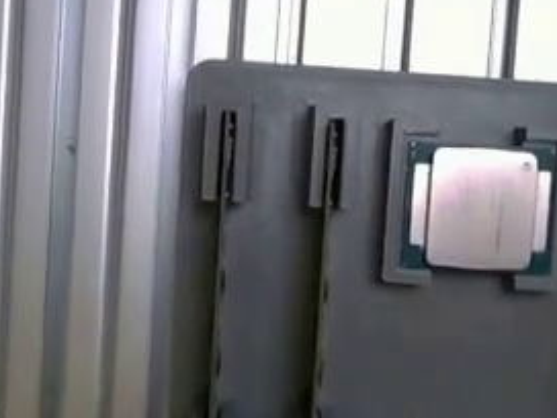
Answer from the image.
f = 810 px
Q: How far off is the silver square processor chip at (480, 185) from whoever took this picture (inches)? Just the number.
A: 11.1
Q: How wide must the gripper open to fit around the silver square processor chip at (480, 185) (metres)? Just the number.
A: 0.038
